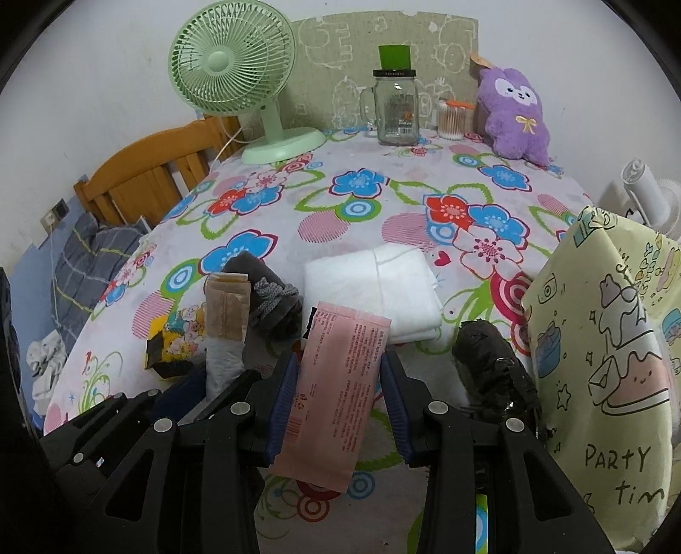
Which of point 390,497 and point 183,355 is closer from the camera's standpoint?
point 390,497

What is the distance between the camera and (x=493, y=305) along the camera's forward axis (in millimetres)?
172

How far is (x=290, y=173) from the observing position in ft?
1.22

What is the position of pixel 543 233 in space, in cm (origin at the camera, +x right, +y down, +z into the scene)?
(22.2, -6.3, 21.5)

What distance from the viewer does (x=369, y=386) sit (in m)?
0.12

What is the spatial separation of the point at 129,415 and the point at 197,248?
226 mm

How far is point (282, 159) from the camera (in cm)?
41.5

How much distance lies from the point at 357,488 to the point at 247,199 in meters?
0.35

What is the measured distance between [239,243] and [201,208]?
0.501ft

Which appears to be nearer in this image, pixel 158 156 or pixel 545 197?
pixel 545 197

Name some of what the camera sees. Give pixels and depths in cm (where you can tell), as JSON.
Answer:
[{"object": "pink pack", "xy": [341, 375], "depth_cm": 11.8}, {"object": "glass jar", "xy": [398, 111]}, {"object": "folded white cloth", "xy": [383, 290], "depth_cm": 16.5}, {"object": "yellow-green party bag", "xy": [605, 350]}, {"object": "purple plush toy", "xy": [513, 115], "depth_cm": 30.0}, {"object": "black wrapped roll", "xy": [490, 362], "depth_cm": 11.2}]

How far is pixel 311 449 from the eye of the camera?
104 mm

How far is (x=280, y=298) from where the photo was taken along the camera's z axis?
158mm

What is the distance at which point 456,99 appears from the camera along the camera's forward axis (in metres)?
0.40

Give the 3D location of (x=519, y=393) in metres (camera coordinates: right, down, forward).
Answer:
(0.082, 0.045, 0.091)

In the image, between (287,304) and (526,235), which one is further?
(526,235)

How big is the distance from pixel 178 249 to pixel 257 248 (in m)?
0.12

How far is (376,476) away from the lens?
0.375 ft
